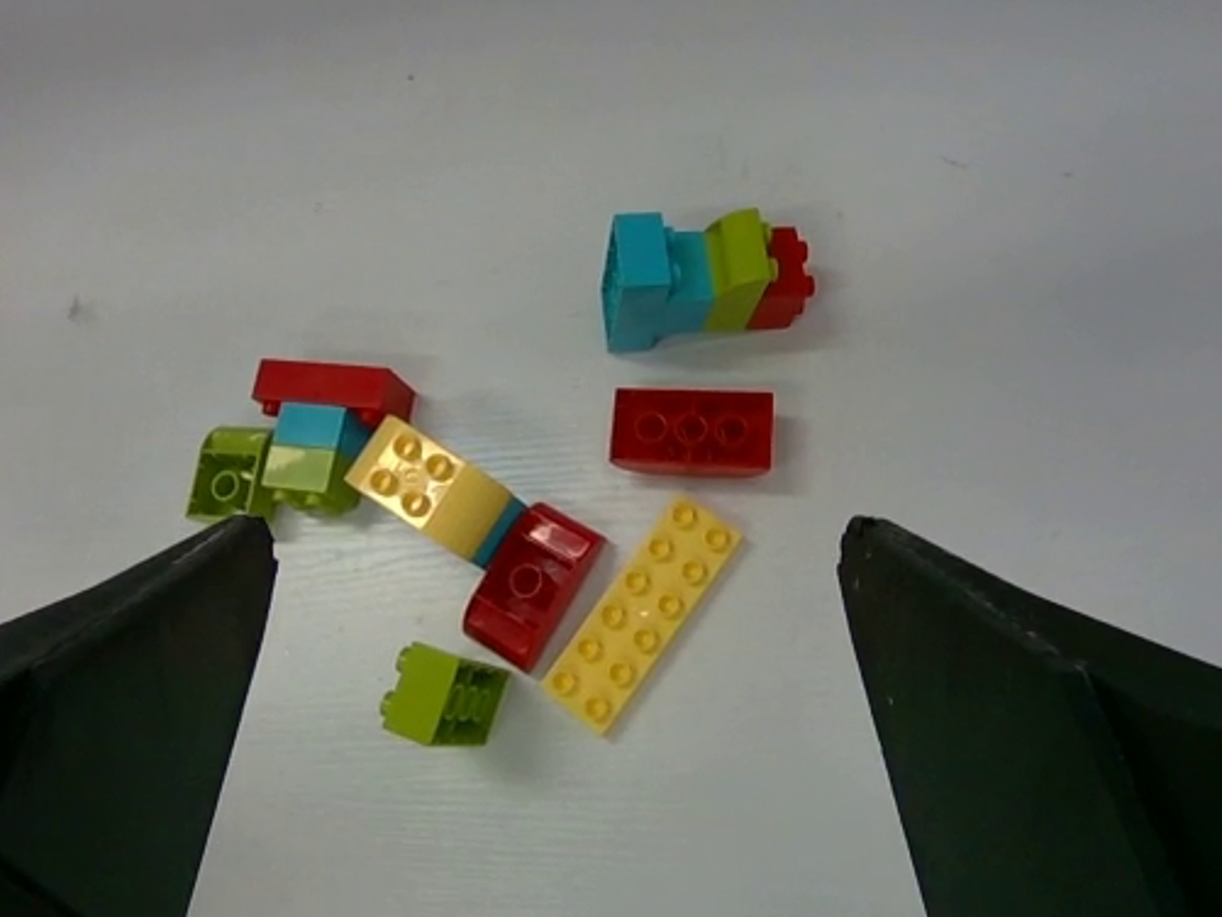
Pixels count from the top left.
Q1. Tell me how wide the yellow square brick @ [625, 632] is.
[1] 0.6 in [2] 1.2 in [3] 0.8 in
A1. [2] 1.2 in

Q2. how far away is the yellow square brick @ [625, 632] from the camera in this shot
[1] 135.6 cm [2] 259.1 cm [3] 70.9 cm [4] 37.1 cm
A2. [4] 37.1 cm

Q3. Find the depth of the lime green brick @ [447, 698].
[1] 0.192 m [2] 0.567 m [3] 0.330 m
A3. [3] 0.330 m

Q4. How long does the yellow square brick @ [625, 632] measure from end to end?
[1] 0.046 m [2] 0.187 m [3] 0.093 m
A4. [3] 0.093 m

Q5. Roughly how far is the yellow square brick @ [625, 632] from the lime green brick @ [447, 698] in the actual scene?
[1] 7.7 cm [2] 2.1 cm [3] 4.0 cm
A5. [1] 7.7 cm

